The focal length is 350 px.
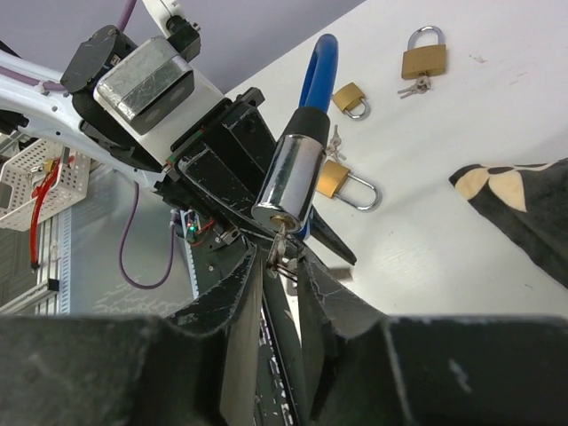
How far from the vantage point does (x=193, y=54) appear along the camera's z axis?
0.611ft

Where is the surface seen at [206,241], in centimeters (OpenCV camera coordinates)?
(-14.5, 5.2, 65.1)

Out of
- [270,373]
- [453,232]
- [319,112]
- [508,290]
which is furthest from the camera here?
[270,373]

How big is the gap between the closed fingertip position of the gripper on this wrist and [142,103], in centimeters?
9.5

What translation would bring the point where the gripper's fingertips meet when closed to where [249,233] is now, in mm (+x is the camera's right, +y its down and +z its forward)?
(-23, -2, 109)

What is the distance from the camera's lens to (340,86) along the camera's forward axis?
643mm

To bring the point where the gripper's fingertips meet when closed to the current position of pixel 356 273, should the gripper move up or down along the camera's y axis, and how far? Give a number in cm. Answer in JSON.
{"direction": "down", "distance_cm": 7.2}

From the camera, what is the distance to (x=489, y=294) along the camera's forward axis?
1.411ft

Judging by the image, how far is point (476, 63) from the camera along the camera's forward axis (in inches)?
21.25

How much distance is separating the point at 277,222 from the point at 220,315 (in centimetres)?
7.6

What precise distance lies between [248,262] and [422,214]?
43.4 centimetres

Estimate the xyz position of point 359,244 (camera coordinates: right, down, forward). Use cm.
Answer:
(11.5, 4.6, 52.6)

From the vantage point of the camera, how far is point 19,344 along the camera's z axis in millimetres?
33

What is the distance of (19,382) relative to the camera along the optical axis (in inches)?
1.21

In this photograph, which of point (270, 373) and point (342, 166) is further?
point (342, 166)

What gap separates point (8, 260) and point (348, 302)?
117.6 cm

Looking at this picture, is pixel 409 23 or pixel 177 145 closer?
pixel 177 145

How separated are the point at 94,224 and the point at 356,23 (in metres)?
0.739

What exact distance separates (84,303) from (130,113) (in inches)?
29.00

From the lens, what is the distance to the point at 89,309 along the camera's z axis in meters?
0.740

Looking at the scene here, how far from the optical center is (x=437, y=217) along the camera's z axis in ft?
1.601

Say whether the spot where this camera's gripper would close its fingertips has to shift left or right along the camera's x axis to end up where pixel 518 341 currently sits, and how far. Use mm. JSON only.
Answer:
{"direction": "right", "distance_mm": 25}

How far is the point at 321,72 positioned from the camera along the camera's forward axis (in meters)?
0.179

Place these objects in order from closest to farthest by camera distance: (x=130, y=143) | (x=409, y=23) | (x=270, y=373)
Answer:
(x=130, y=143) → (x=270, y=373) → (x=409, y=23)

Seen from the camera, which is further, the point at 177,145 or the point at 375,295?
the point at 375,295

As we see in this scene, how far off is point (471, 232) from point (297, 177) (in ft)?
1.320

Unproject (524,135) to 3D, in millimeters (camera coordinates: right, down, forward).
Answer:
(332, -109, 473)
